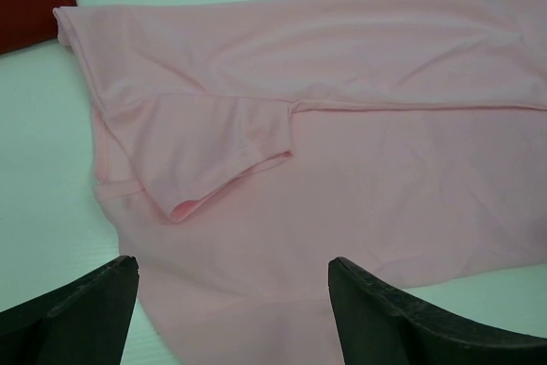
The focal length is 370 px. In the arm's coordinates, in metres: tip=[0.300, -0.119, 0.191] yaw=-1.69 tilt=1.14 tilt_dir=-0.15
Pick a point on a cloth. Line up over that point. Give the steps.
Cloth: pixel (277, 137)
Where the gripper would land: (228, 292)
Gap right in the image: about 0.044 m
Gap up in the image: about 0.143 m
Image right, in the arm's axes = (cos(yaw), sin(yaw)) = (cos(-1.69), sin(-1.69)) = (-0.119, -0.993)
Image up, in the arm's axes = (-sin(yaw), cos(yaw)) = (0.993, -0.119)
Move = gap right * image right + gap up * image up = 0.044 * (-0.119, -0.993) + 0.143 * (0.993, -0.119) = (0.137, -0.061) m
New position = tip + move = (0.300, -0.119) + (0.137, -0.061) = (0.437, -0.180) m
Length of the move = sqrt(0.137^2 + (-0.061)^2) = 0.150 m
Lined up before moving (within 0.02 m)? 0.150 >= 0.02, so no
